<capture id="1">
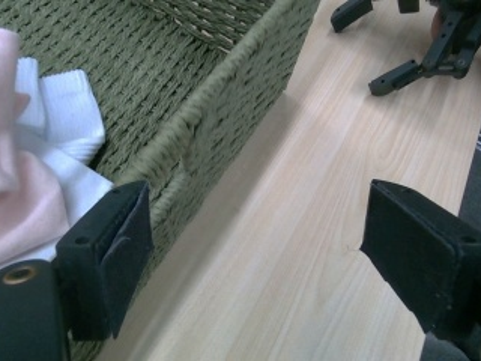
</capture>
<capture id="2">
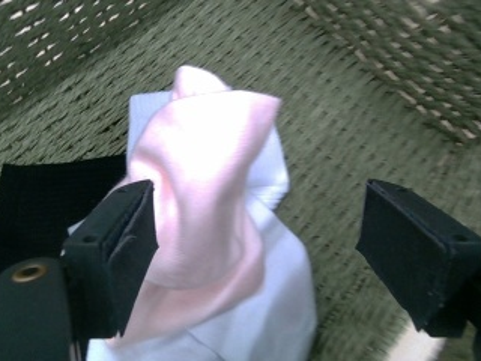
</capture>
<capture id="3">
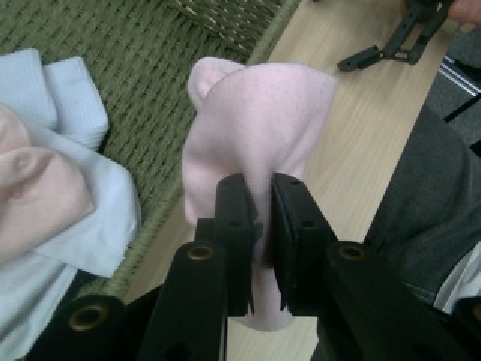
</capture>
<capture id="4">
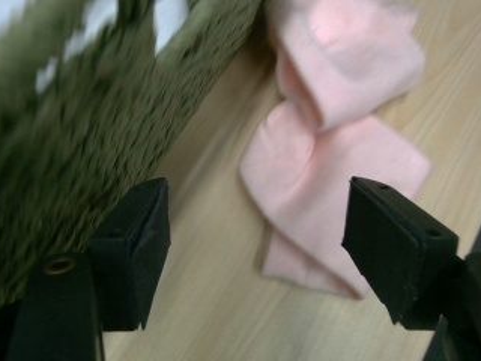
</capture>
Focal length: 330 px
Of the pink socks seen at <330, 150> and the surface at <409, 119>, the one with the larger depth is the surface at <409, 119>.
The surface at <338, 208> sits 0.164 metres from the camera.
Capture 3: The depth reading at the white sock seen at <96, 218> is 0.237 metres.
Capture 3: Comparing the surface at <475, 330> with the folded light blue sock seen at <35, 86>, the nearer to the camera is the surface at <475, 330>.
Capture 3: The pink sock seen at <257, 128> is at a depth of 0.101 metres.
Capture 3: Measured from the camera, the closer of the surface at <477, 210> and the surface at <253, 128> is the surface at <253, 128>.
